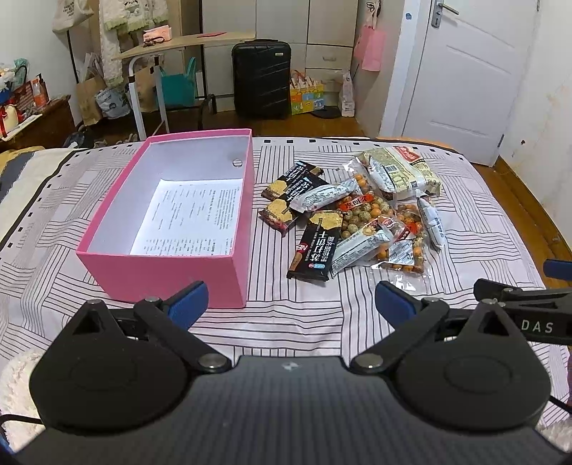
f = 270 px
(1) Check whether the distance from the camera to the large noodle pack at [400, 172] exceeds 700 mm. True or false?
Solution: false
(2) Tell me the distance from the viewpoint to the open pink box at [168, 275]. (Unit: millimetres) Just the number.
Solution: 269
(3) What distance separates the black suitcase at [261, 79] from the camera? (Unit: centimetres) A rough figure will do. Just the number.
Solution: 148
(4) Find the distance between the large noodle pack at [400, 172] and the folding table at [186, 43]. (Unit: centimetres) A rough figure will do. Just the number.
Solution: 90
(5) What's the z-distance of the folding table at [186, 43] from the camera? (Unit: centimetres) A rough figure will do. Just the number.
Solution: 80
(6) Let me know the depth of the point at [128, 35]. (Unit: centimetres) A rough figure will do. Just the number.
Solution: 109
